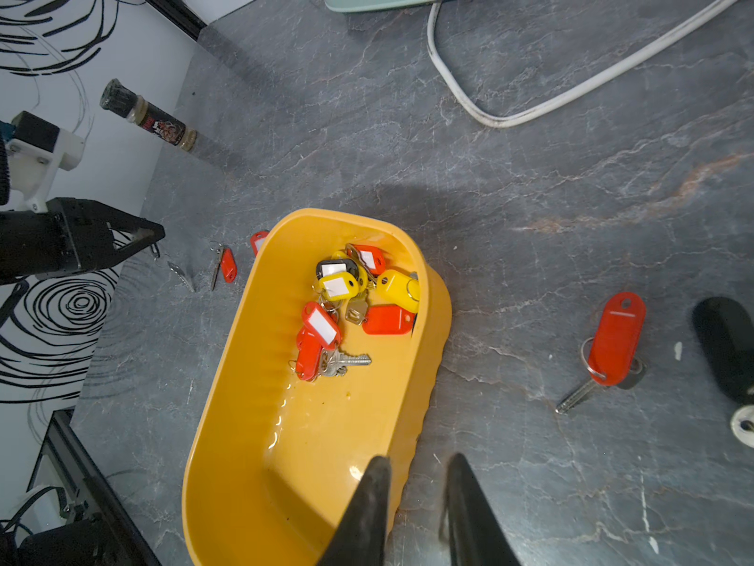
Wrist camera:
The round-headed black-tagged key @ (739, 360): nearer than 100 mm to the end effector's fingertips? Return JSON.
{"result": false}
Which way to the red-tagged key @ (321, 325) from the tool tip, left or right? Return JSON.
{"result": "left"}
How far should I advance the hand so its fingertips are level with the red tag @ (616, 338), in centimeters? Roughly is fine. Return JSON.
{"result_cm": 8}
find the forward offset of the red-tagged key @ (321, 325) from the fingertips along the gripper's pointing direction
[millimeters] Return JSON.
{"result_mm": 167}
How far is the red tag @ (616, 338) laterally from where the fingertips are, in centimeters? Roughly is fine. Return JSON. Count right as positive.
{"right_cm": 11}
